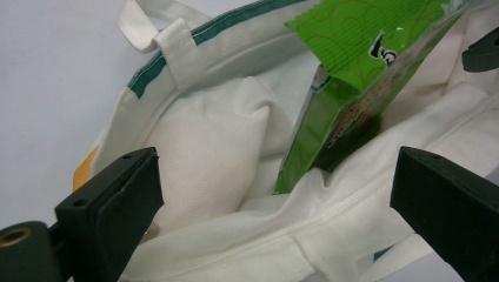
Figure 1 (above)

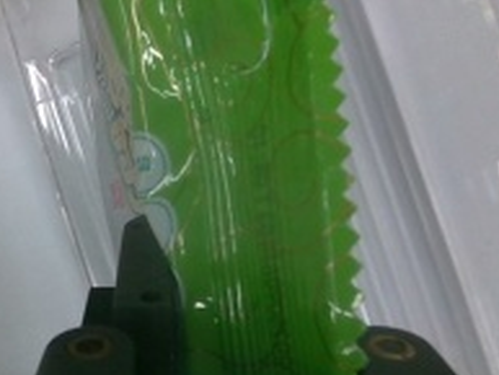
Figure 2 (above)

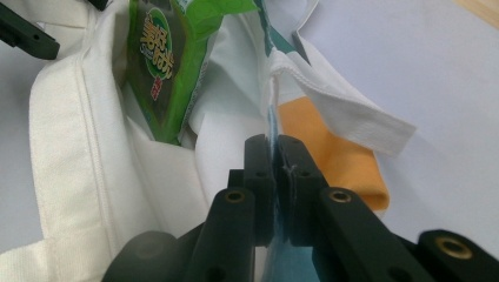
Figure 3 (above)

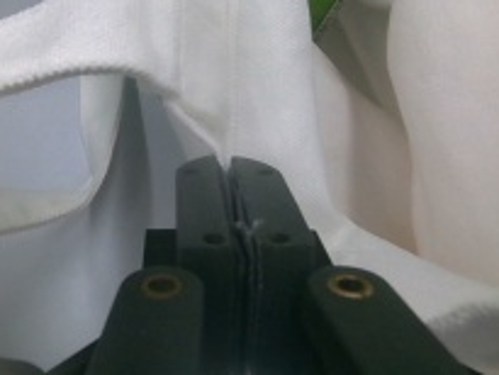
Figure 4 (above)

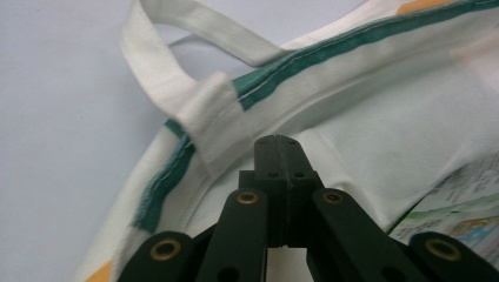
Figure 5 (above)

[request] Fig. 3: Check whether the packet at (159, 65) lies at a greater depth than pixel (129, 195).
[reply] Yes.
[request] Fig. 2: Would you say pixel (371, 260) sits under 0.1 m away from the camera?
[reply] No.
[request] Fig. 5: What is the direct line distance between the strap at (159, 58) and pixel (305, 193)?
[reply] Just about 0.106 m.
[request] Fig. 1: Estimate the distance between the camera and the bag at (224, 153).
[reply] The depth is 0.156 m.
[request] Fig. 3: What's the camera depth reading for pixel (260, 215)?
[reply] I'd estimate 0.076 m.
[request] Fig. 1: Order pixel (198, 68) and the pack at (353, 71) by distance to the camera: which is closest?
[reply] The pack at (353, 71) is closer.
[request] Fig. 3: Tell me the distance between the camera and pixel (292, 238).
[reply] It's 0.078 m away.
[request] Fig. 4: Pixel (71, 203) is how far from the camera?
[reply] Approximately 0.206 m.
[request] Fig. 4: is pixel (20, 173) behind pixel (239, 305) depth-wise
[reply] Yes.
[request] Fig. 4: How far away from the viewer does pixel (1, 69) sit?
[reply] About 0.088 m.
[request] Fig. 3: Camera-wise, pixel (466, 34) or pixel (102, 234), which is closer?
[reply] Pixel (102, 234) sits closer.
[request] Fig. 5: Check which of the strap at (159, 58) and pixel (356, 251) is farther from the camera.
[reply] That would be the strap at (159, 58).
